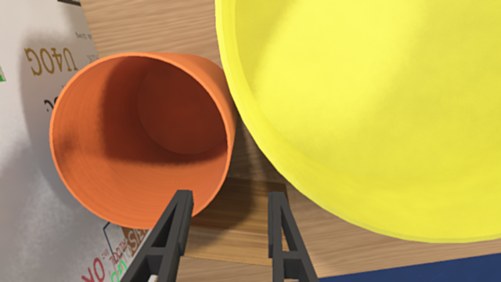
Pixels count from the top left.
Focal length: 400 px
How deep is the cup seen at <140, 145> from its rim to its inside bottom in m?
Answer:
0.12
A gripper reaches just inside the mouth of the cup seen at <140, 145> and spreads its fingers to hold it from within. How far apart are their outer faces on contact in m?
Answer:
0.08
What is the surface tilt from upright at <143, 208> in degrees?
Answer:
1
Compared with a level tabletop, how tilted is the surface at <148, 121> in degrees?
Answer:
0
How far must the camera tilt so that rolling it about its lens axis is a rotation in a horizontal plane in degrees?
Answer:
14
